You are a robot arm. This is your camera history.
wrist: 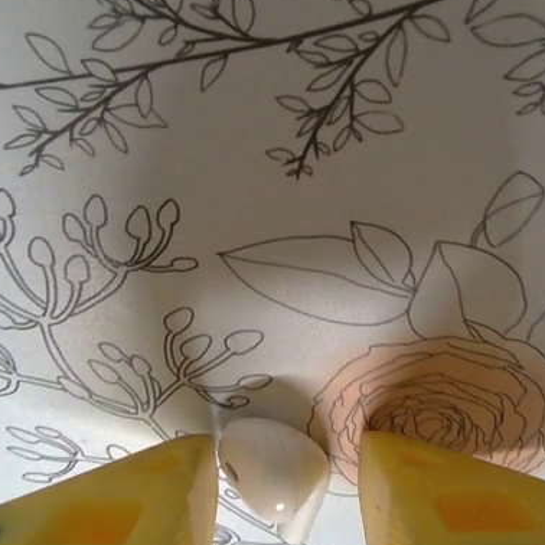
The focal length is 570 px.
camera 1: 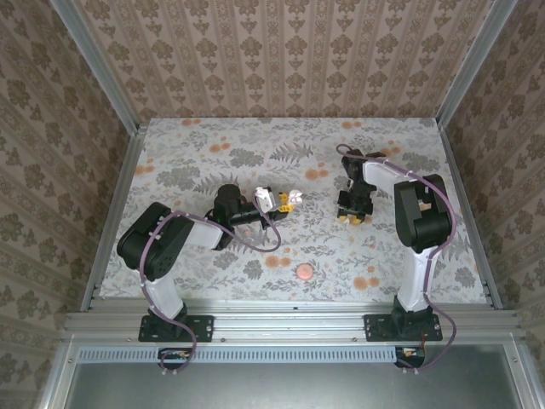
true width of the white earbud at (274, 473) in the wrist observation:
1.5 centimeters
